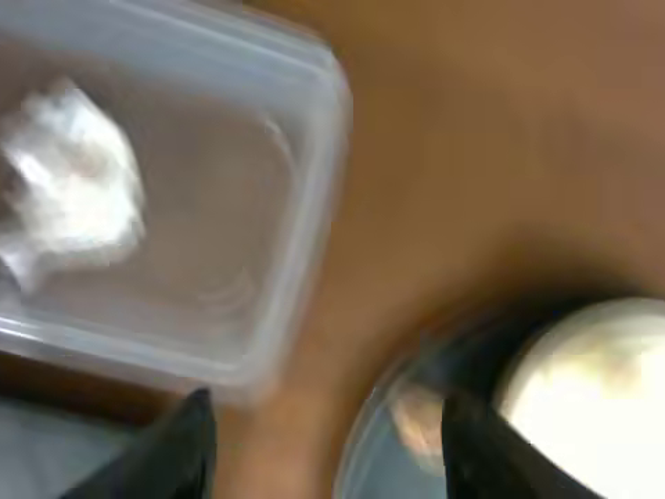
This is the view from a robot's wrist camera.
What's the distance from my viewpoint to the spot at pixel 632,467? Answer: About 35.5 centimeters from the camera.
What's the depth to the spot at pixel 586,395? Answer: It's 35.5 centimeters away.
Depth estimate for the spot at pixel 474,239, please. Answer: I'd estimate 35.3 centimeters.
Depth reading at the spot at pixel 99,301? Answer: The depth is 31.8 centimeters.
How far does the spot at pixel 341,114 sit from the spot at pixel 99,301? Answer: About 22.3 centimeters apart.
